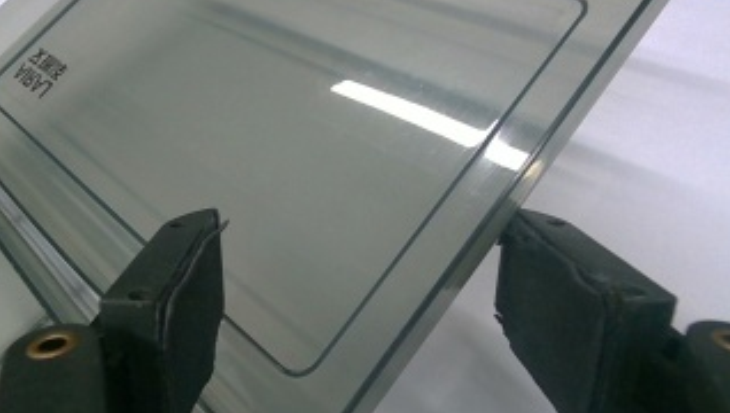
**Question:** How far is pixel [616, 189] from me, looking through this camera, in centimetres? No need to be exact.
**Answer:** 14 centimetres

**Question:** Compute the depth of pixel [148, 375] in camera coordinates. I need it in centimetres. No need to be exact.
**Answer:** 6 centimetres

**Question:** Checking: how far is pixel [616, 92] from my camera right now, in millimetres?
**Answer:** 158 millimetres

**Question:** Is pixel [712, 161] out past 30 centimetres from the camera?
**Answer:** No

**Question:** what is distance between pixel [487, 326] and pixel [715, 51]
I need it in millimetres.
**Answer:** 116 millimetres

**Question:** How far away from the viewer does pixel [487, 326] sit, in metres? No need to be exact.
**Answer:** 0.12 metres

